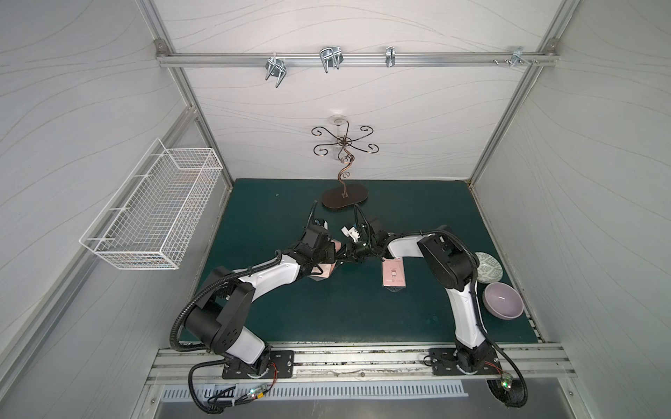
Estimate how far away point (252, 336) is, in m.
0.590
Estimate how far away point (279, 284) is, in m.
0.591
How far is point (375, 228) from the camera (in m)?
0.843
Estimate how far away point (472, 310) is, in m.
0.610
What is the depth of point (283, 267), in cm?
59.5
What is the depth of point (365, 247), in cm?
88.5
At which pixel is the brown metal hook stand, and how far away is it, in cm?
(341, 197), 115.9 cm
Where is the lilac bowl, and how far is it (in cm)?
(496, 299), 85.7 cm
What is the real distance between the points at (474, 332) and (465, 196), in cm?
72.3
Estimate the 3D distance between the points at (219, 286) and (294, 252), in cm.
24.0
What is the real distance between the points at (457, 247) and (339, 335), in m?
0.464
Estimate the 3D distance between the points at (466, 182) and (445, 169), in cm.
14.5
